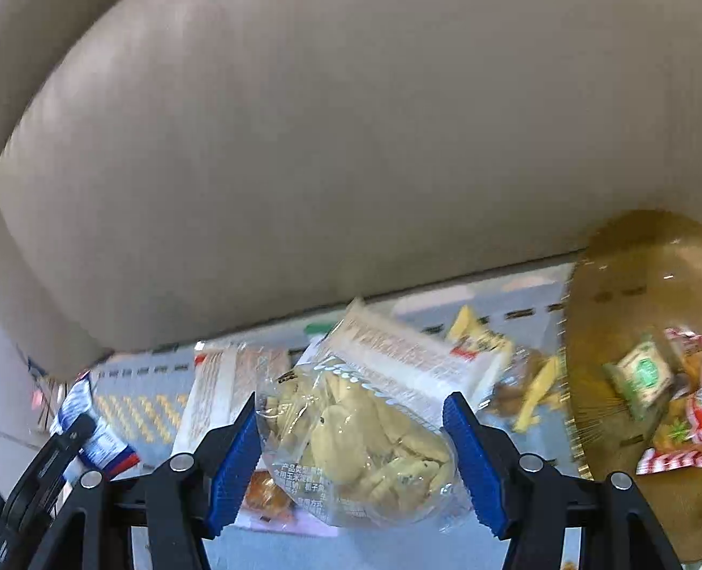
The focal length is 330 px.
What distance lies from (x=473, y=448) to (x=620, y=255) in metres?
0.27

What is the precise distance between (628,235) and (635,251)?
1.8 centimetres

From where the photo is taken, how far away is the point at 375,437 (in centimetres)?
10.0

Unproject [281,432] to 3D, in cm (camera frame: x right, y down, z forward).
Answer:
(-2.4, 5.0, 10.4)

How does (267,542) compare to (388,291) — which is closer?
(267,542)

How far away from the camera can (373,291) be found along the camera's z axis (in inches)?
12.11

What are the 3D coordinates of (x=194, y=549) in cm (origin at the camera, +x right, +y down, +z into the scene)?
(-3.1, 5.0, 4.4)

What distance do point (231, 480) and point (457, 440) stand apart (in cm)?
7.1

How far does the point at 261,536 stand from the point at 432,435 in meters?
0.20

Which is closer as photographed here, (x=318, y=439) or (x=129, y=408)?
(x=318, y=439)

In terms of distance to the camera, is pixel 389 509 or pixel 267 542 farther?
pixel 267 542

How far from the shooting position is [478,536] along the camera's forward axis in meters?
0.16

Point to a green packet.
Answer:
(642, 377)

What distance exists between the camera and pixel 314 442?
0.329ft

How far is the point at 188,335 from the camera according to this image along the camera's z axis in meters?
0.34

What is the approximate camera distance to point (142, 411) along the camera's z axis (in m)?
0.28

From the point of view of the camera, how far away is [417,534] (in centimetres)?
17.3

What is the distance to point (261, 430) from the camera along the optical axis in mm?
104
